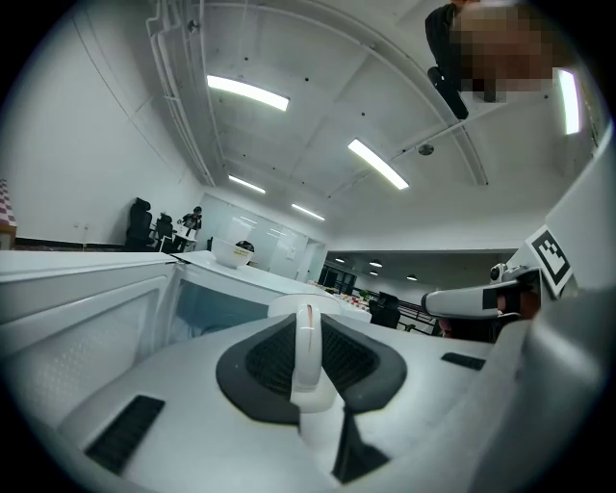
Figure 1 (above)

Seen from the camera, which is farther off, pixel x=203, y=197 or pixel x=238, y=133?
pixel x=203, y=197
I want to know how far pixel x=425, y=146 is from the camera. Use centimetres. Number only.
129
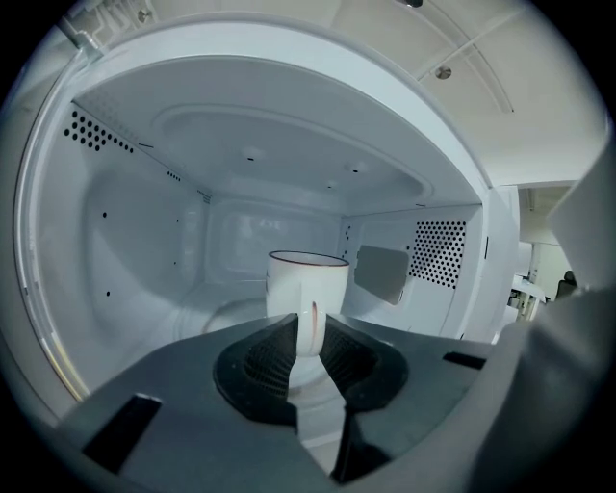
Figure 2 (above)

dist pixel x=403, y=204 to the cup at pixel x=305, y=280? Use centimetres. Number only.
15
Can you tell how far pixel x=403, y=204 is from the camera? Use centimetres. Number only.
15
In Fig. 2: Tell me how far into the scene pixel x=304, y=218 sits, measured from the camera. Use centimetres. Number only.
31
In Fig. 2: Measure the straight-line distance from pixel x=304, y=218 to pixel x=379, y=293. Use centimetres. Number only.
20
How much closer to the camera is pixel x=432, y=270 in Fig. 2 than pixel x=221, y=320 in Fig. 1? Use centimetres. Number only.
28
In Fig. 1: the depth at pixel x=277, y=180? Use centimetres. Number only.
488
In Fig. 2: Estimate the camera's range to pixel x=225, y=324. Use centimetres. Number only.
15
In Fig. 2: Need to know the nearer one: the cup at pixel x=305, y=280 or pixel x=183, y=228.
cup at pixel x=305, y=280
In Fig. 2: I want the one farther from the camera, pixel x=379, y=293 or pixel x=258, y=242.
pixel x=258, y=242
